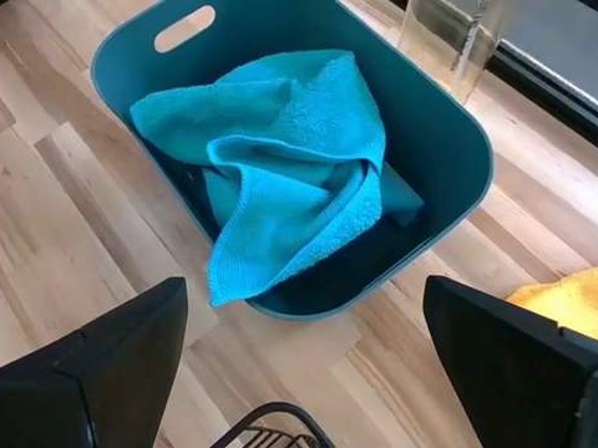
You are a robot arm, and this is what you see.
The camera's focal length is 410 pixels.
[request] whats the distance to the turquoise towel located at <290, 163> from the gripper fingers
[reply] approx. 15.9 centimeters
